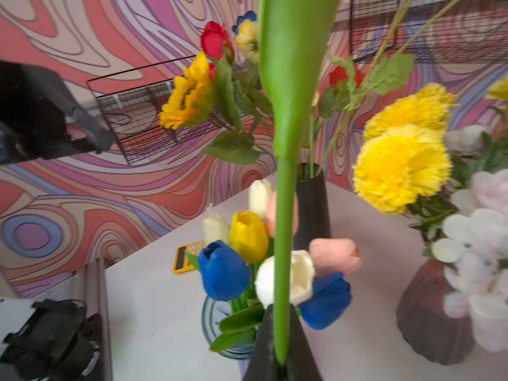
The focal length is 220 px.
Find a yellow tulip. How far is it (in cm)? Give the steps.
Pixel: (248, 234)
Endpoints: (230, 237), (268, 237)
Size in the image = 268 − 230 = 38 px
True size ≈ 3.2 cm
Distance = focal length × true size ÷ size in the image = 220 × 3.2 ÷ 38 = 18.5 cm
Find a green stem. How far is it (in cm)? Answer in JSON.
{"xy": [280, 330], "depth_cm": 7.0}
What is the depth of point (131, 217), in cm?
67.1
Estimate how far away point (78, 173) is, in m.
0.557
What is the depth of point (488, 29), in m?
0.369
